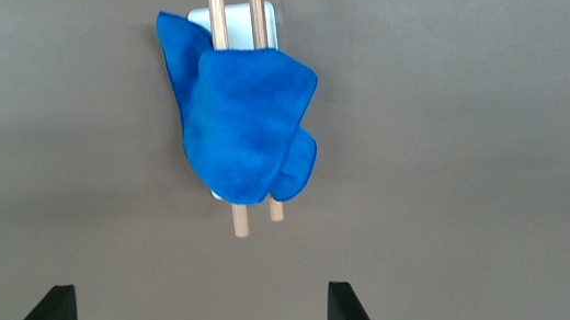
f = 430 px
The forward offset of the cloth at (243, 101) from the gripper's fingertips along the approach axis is 24.2 cm.
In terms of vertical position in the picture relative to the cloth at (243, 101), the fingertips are further down.
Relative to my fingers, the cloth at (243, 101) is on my right.
